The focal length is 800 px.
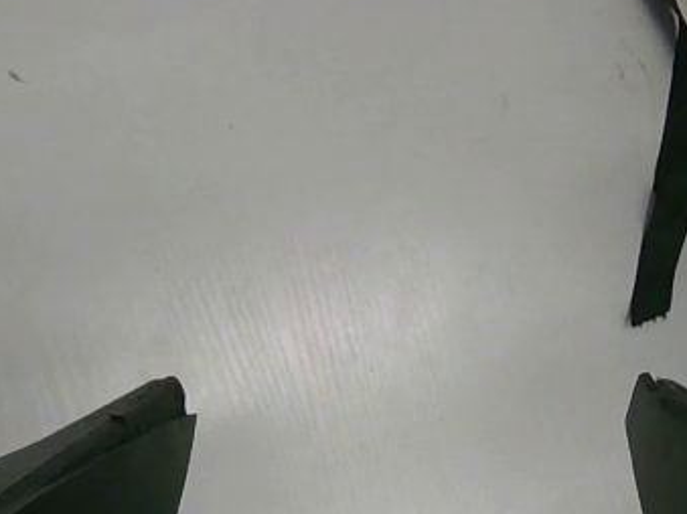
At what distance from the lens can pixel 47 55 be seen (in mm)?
347

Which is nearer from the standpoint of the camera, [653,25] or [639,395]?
[639,395]

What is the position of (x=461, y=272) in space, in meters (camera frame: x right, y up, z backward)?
(0.058, -0.008, -0.386)

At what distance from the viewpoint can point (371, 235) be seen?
0.376 m

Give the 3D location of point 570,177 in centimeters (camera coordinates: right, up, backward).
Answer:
(11.9, 4.2, -41.1)

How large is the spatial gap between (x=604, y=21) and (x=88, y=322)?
30.8 cm

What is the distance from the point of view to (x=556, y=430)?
388 mm

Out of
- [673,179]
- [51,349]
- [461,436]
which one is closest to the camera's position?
[51,349]

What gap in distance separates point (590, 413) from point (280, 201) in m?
0.189

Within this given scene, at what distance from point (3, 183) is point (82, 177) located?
0.030 metres

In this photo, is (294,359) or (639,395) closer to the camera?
(639,395)

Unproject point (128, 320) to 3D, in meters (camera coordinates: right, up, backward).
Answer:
(-0.089, -0.027, -0.340)

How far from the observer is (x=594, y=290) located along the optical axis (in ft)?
1.332

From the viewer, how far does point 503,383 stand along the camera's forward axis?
15.10 inches

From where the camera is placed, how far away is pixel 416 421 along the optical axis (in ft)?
1.208

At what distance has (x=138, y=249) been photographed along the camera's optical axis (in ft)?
1.133

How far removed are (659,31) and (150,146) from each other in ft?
0.941

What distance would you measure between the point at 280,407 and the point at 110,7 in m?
0.188

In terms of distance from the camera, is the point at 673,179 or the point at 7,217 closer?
the point at 7,217

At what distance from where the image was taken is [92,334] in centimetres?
33.5

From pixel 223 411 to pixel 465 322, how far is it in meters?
0.122

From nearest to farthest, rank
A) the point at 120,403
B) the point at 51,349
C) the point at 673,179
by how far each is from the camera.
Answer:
the point at 120,403 < the point at 51,349 < the point at 673,179

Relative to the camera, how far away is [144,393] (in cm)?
13.3
